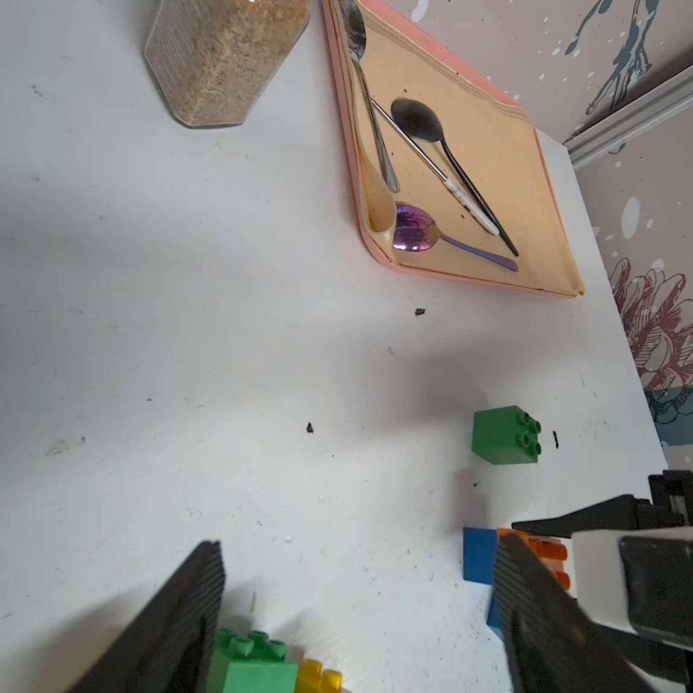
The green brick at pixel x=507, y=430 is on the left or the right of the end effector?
right

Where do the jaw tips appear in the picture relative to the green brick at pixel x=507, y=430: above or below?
below

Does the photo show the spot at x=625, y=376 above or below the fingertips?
above

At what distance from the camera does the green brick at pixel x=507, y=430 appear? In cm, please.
31.0

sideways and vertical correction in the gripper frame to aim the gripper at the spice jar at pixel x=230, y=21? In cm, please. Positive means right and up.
-5.6, 11.9

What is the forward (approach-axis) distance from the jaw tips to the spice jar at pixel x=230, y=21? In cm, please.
15.8

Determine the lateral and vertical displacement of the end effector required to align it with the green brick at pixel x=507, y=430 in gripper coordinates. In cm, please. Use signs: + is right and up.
11.7, -12.0

